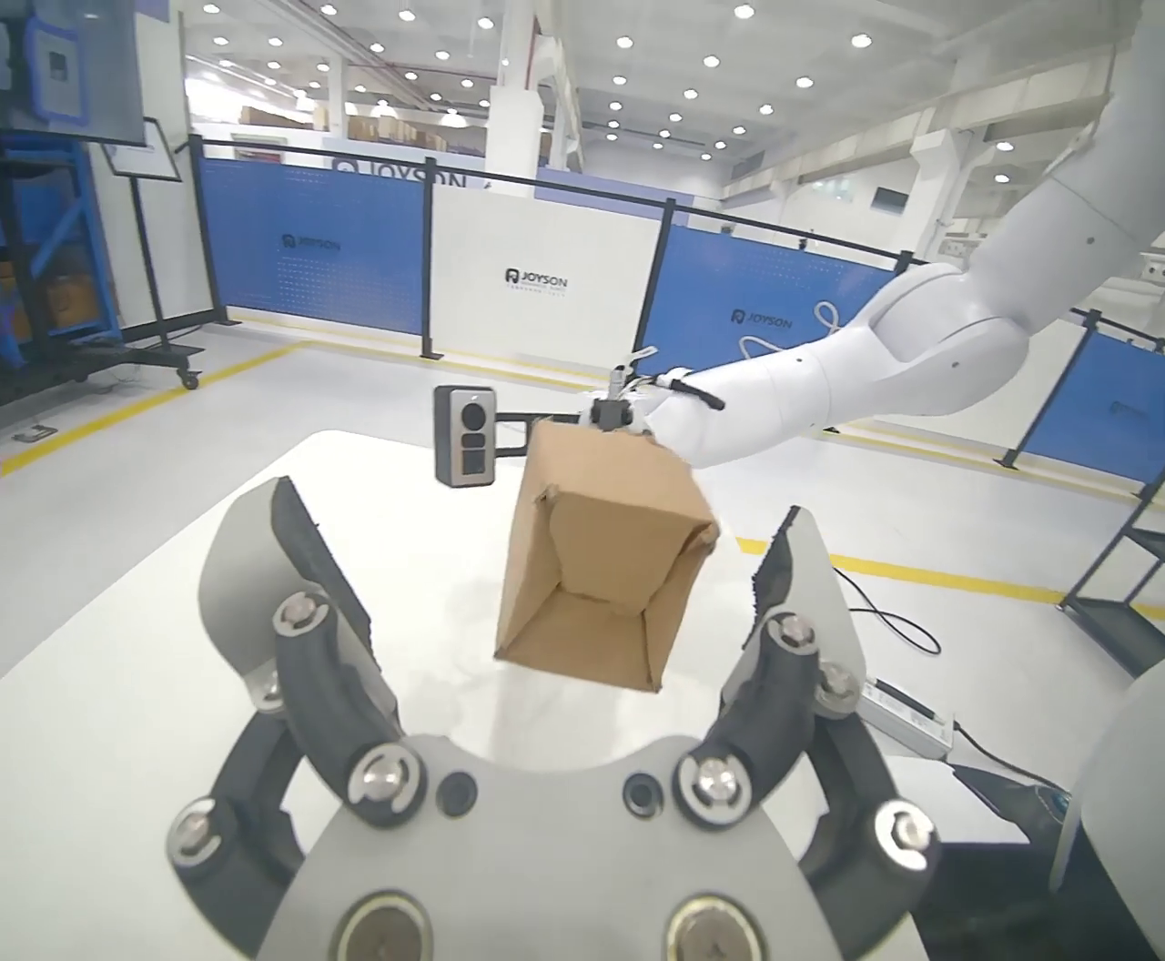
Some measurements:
Pretend the robot grabs the cardboard at (596, 622) and brings it to the blue fence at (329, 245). Does the gripper carry it left or right in the frame?

left

What is the depth of the cardboard at (596, 622) relative to the blue fence, as seen from the camera: closer or farther?

closer

Does the width of the blue fence exceed 20 inches?

yes

For the cardboard at (596, 622) to reach the blue fence, which vertical direction in the image does it need to move?

up

